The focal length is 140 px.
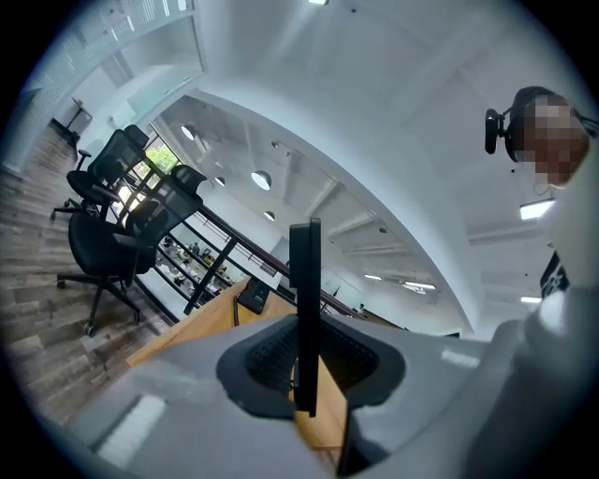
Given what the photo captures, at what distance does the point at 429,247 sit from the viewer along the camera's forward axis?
1509 mm

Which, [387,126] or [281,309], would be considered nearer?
[281,309]

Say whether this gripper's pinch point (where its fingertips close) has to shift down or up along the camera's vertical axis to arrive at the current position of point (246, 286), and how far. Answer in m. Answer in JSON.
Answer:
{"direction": "down", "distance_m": 0.168}

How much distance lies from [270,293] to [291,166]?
4.065m

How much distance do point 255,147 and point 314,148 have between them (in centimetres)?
369.5

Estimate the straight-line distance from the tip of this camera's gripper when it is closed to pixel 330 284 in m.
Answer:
6.605

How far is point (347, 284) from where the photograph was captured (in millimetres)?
6463

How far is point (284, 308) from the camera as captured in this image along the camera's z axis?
35.14 inches

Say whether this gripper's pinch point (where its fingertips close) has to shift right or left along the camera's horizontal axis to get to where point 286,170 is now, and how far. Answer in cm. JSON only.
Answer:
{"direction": "left", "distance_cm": 57.3}

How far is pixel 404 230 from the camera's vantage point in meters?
1.493

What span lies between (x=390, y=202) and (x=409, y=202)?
0.349 metres

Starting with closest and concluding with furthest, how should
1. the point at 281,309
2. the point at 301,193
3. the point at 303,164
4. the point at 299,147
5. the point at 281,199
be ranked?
the point at 281,309 → the point at 299,147 → the point at 303,164 → the point at 301,193 → the point at 281,199

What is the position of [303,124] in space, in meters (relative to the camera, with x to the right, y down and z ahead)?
(-0.009, -1.355, 1.355)

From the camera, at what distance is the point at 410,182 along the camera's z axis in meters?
1.546

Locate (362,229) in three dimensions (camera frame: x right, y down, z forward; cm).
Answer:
(190.0, -39.4, 439.7)

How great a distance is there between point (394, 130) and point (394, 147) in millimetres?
299

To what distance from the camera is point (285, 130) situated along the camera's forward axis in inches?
51.90

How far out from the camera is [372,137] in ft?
4.885

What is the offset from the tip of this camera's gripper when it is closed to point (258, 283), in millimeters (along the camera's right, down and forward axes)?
(-244, 160, 582)

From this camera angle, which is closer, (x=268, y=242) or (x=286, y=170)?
(x=286, y=170)

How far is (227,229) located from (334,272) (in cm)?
587.7

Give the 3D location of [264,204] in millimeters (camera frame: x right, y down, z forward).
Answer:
(-1729, -1616, 5845)

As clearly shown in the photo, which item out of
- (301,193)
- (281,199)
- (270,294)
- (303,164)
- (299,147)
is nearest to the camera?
(270,294)

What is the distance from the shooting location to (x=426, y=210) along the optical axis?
5.140ft

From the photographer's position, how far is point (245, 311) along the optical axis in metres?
0.524

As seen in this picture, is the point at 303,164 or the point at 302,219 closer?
the point at 303,164

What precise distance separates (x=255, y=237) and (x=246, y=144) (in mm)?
3511
